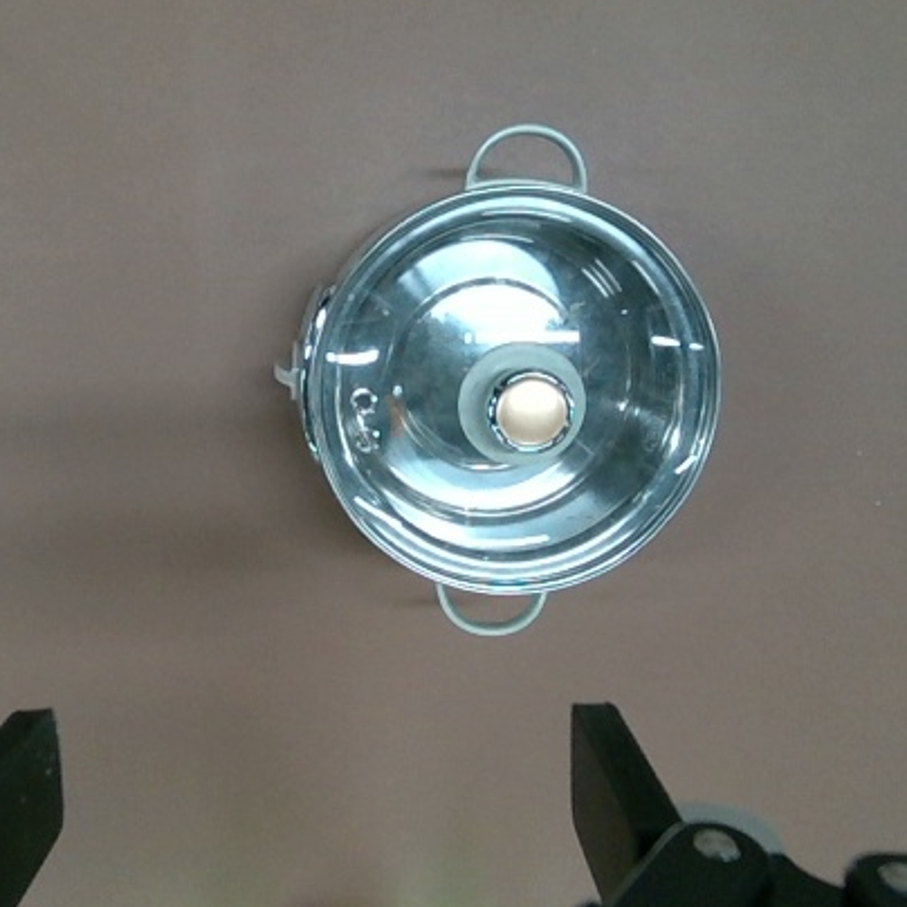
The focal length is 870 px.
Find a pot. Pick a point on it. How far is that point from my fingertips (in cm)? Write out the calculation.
Where the fingertips would meet: at (316, 721), depth: about 16.4 cm
Pot: at (499, 378), depth: about 46.9 cm
Ahead = object depth - fingertip depth = 46.9 - 16.4 = 30.5 cm
Right of the fingertips: about 7.8 cm
Down from the fingertips: about -7.4 cm
Straight-line distance = sqrt(ahead^2 + right^2 + down^2) = sqrt(30.5^2 + 7.8^2 + (-7.4)^2) = 32.3 cm
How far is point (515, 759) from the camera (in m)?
0.68
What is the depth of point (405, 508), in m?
0.56
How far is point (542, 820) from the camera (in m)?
0.69
